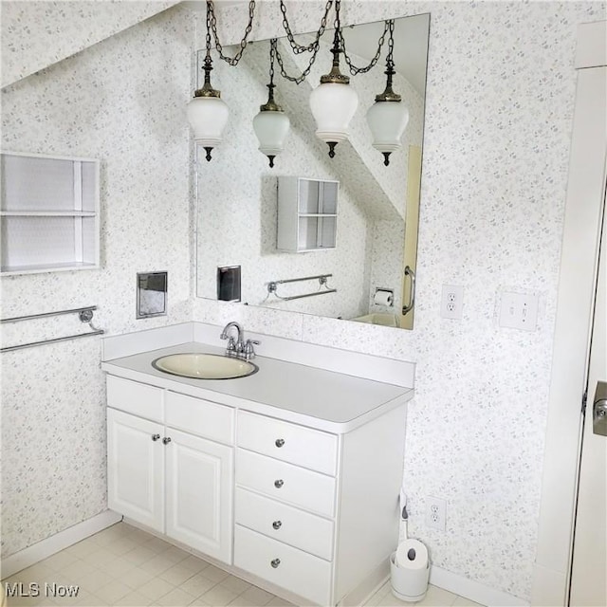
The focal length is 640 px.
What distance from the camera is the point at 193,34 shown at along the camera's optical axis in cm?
296

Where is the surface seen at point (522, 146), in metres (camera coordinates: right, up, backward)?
(0.74, 0.53, -2.18)

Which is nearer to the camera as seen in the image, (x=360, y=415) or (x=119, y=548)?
(x=360, y=415)

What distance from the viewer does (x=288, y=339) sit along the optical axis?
111 inches

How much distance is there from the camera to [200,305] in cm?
313

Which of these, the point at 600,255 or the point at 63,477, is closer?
the point at 600,255

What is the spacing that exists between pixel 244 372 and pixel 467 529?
1083 millimetres

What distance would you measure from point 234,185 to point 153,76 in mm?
583

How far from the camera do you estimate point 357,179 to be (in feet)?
8.32

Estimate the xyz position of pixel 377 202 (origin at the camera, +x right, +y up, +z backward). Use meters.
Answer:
(0.29, 0.39, -2.50)

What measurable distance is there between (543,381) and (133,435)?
1634mm

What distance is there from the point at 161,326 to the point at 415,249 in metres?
1.27

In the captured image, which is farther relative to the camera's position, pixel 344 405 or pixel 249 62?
pixel 249 62

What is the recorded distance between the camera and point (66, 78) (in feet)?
8.11

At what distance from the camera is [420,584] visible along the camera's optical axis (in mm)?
2428

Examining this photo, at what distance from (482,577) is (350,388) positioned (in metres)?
0.86

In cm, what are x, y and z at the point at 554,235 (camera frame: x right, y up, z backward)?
(84, 23, -215)

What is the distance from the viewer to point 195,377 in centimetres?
259

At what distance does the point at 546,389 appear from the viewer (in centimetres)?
221

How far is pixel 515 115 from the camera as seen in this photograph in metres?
2.18

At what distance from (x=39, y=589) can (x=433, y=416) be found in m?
1.63
